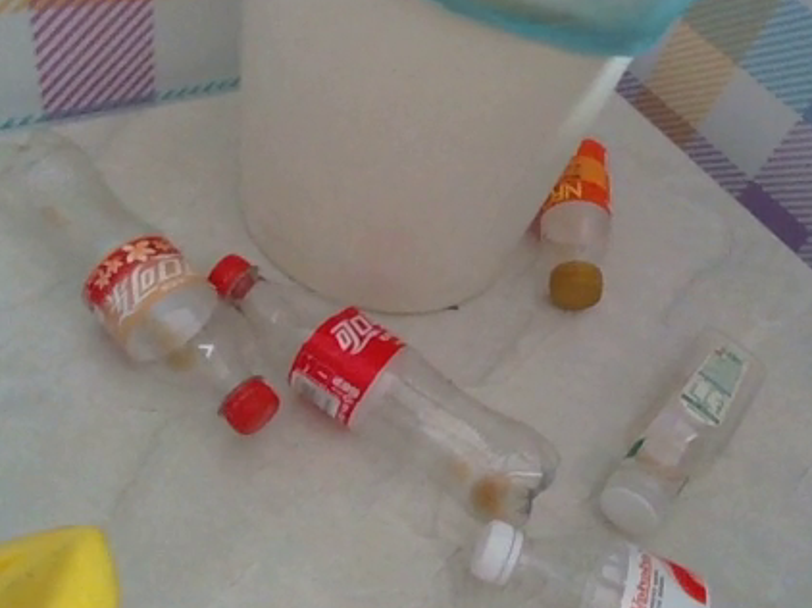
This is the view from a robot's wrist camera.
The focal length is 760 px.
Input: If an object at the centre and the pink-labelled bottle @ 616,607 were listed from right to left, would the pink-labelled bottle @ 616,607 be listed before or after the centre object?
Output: Before.
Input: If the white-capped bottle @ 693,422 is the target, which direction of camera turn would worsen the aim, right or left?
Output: Left.
